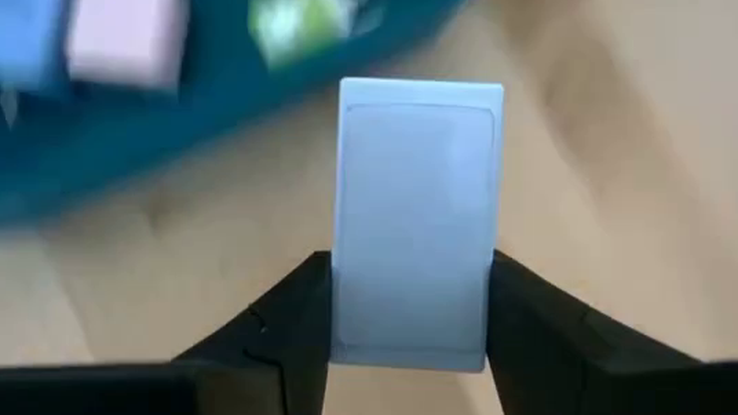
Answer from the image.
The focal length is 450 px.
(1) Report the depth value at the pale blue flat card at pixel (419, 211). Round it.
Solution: Around 9 cm
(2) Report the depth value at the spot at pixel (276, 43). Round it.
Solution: Around 20 cm
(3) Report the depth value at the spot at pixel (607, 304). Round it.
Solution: Around 20 cm
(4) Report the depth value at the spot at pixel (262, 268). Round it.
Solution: Around 20 cm
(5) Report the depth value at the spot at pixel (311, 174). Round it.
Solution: Around 20 cm
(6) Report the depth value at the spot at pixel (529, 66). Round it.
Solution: Around 21 cm
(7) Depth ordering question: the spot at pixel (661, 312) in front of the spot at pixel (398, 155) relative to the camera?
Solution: No
